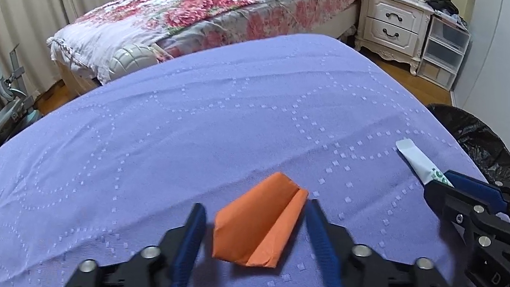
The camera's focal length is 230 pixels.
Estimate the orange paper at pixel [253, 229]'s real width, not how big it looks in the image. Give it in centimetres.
3.6 cm
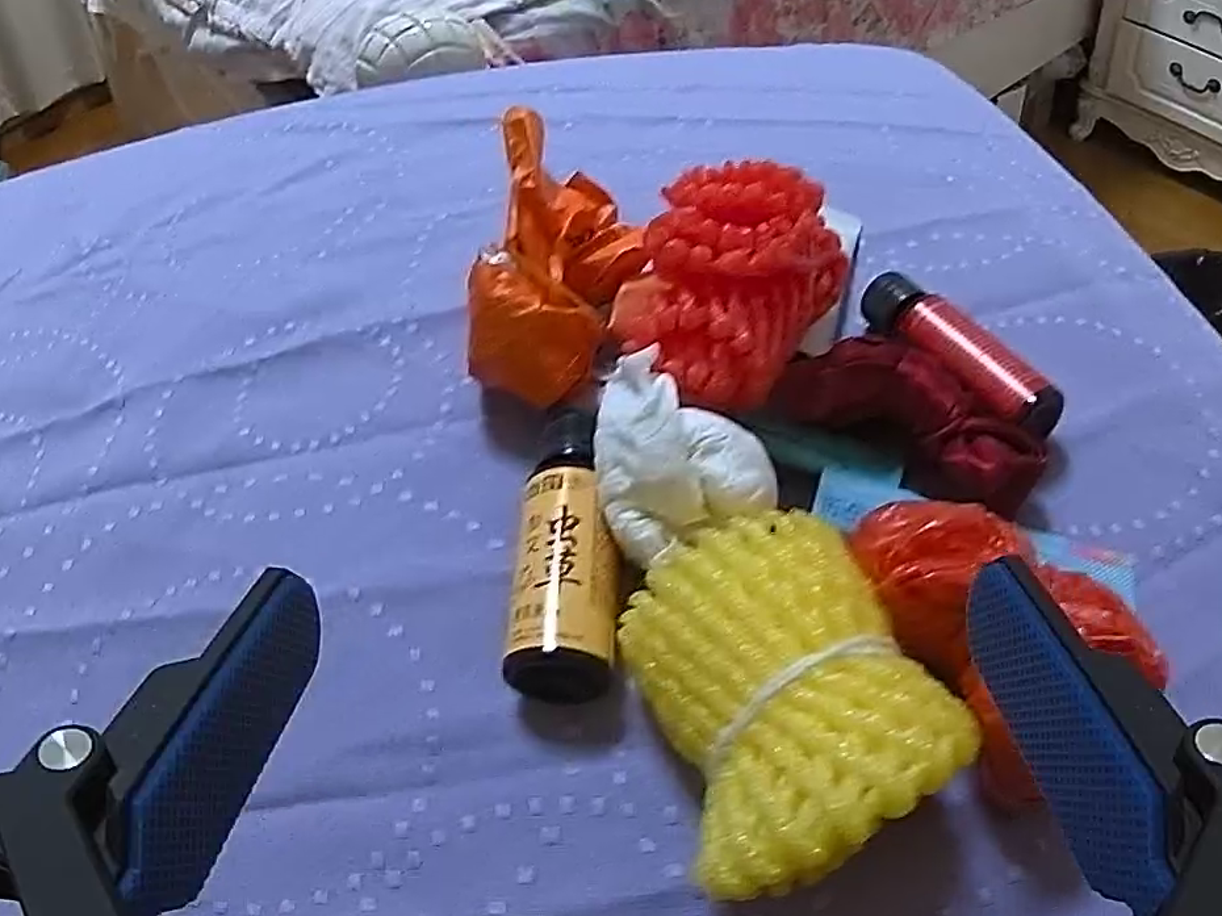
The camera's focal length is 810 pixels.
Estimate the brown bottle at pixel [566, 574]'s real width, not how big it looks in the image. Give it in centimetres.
2.2 cm
